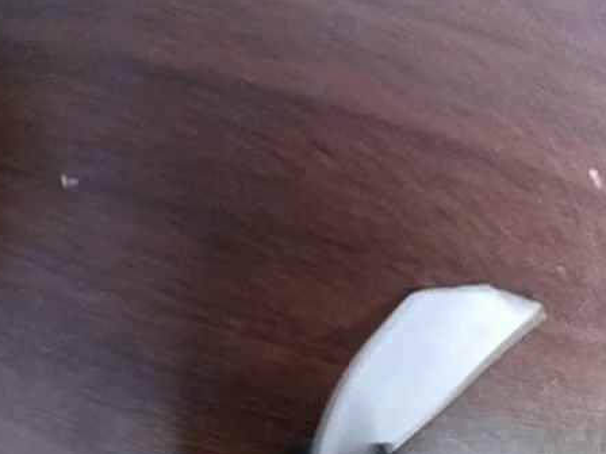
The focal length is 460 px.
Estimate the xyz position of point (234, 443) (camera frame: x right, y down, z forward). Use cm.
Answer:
(-1.6, 4.8, 9.4)

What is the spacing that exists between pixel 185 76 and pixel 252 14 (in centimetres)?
2.1

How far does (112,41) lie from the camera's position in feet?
0.31

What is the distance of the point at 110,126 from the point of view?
0.308ft

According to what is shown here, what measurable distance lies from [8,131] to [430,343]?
0.362 feet

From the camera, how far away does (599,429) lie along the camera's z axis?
100 mm

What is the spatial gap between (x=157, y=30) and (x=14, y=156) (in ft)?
0.15

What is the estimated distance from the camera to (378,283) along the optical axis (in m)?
0.10

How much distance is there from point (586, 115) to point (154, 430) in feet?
0.43

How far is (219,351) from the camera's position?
94 mm

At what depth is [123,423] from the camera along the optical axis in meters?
0.09

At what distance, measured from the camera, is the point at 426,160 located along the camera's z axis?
9.8cm

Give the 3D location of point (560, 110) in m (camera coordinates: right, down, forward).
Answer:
(0.066, -0.030, 0.101)

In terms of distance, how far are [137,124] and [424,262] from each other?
7.0cm

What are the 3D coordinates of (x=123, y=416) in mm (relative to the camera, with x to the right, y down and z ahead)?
(-41, 43, 92)

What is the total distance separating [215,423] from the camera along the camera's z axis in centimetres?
9.4

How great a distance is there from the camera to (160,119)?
9.5cm

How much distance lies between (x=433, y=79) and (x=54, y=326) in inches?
4.09
